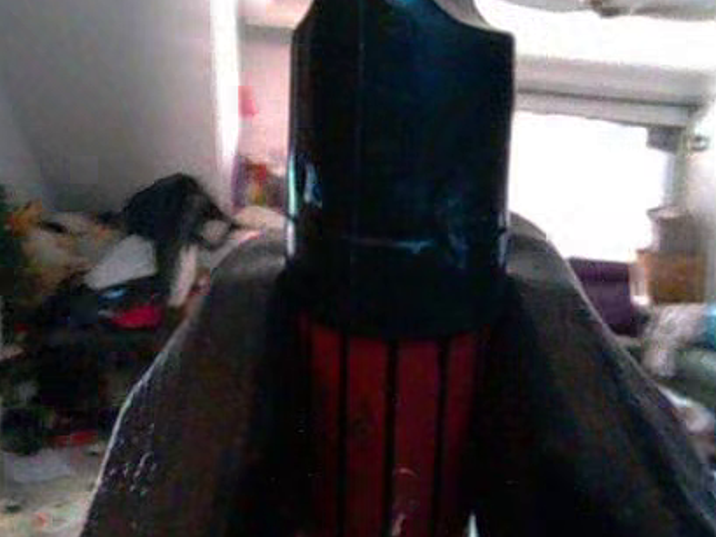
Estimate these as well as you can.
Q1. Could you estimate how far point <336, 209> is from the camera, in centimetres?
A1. 6.6 centimetres

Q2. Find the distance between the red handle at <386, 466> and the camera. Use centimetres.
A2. 7.3 centimetres

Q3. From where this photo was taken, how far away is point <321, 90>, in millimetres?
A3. 64 millimetres

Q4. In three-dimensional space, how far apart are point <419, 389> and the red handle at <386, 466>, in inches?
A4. 0.4 inches

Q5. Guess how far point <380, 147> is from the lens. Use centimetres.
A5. 6.3 centimetres

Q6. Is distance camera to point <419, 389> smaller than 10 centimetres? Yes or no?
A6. yes

